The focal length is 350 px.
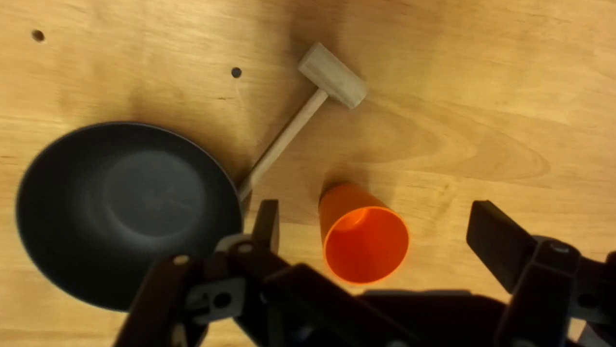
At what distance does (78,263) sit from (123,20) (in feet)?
0.71

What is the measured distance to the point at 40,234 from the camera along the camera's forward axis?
298 mm

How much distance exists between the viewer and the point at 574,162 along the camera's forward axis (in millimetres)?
410

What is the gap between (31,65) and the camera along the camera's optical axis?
303 millimetres

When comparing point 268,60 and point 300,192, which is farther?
point 300,192

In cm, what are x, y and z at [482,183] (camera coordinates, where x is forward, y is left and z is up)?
(40.1, -19.7, -1.2)

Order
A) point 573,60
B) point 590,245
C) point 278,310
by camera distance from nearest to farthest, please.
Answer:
point 278,310
point 573,60
point 590,245

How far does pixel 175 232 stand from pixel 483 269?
1.211 feet

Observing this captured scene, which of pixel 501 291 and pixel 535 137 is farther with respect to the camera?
pixel 501 291

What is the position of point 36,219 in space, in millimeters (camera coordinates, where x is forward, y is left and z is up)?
(293, 223, -38)

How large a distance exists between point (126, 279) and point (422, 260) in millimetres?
322

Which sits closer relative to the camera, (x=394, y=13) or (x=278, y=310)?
(x=278, y=310)

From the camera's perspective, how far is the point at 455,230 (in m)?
0.42

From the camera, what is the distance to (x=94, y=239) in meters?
0.34

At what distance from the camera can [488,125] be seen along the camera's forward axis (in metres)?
0.38

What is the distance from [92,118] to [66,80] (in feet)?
0.12

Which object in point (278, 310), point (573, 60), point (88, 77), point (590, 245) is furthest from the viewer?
point (590, 245)

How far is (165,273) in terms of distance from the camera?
10.1cm

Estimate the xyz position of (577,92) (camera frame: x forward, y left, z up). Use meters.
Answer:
(0.380, -0.289, 0.087)

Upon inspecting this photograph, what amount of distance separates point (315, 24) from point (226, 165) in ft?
0.52

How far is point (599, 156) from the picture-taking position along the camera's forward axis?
1.350 ft

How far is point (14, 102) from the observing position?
311 millimetres

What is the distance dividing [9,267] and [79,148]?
0.17m
